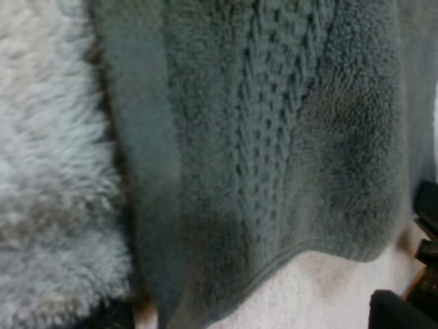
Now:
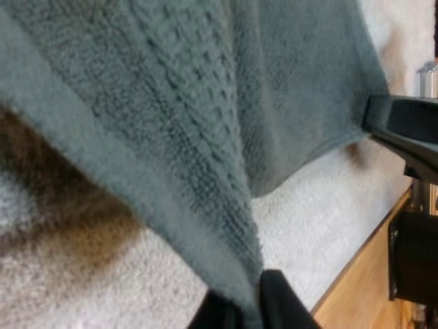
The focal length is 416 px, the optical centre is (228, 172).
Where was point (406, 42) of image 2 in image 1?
out of view
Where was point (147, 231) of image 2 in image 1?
hidden
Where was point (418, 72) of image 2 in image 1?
out of view
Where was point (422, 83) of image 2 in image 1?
out of view
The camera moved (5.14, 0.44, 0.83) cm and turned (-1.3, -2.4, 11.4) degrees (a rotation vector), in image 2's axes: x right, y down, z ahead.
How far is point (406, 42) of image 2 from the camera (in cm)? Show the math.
Match in image 1: out of view, so can't triangulate
Estimated depth ≈ 38.6 cm
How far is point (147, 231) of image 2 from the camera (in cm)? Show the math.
Match in image 1: hidden, so can't triangulate
Estimated depth ≈ 15.3 cm
